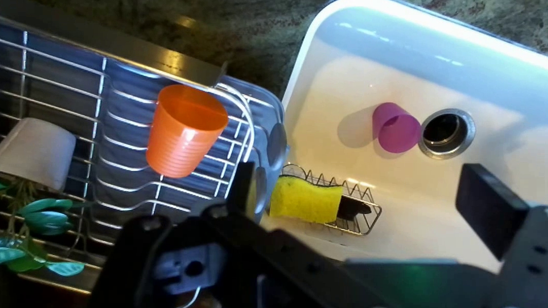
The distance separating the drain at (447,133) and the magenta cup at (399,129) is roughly 16 cm.
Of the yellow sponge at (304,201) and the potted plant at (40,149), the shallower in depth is the potted plant.
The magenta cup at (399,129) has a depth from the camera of 69 cm.
